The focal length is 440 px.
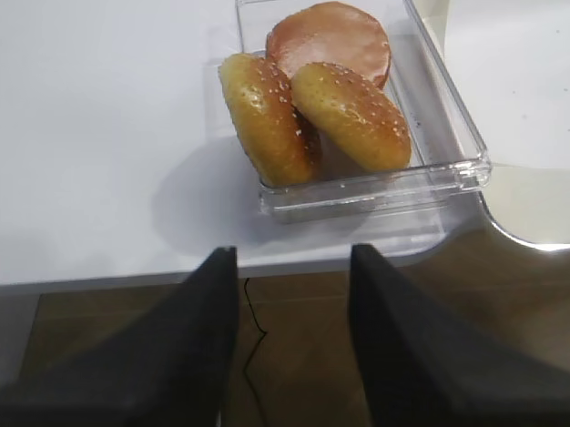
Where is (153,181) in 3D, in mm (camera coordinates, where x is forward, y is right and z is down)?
(308, -91, -22)

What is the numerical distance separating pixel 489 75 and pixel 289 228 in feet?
0.685

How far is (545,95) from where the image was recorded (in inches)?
13.20

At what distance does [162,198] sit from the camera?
0.984 ft

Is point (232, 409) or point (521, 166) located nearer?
point (521, 166)

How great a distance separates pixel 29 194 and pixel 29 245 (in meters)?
0.040

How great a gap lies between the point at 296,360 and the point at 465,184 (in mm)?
877

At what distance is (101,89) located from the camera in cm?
35.5

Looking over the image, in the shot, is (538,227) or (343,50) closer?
(538,227)

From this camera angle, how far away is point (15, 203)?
0.996 ft

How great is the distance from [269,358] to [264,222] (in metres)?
0.833

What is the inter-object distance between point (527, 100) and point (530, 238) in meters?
0.134

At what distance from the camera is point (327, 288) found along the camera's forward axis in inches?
44.15

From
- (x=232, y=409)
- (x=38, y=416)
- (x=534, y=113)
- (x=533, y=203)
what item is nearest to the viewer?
(x=38, y=416)

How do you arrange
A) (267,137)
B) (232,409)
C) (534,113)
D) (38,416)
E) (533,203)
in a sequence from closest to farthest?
(38,416)
(267,137)
(533,203)
(534,113)
(232,409)

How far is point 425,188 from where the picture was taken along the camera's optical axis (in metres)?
0.267

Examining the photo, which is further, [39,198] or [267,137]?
[39,198]

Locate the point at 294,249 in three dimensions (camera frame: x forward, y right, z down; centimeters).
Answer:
(27.8, 0.6, 2.2)

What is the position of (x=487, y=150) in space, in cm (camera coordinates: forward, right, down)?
(30.3, 13.8, -4.3)

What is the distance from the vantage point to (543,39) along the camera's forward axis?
0.365 metres

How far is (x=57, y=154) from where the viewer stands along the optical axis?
0.323 meters

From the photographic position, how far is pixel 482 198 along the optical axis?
25.9 cm

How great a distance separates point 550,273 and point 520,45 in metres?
0.980
